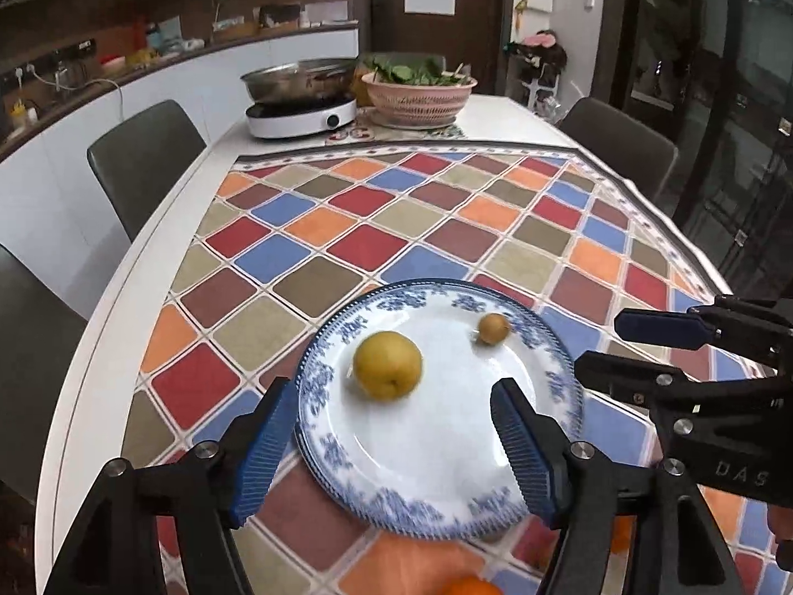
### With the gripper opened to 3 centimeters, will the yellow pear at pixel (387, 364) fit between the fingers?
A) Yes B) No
B) No

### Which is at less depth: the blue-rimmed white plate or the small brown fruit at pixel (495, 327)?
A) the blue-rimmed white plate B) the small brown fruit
A) the blue-rimmed white plate

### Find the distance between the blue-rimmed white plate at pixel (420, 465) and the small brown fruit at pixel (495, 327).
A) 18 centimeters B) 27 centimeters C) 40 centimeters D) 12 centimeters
D) 12 centimeters

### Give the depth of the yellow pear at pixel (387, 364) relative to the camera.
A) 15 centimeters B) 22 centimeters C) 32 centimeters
B) 22 centimeters

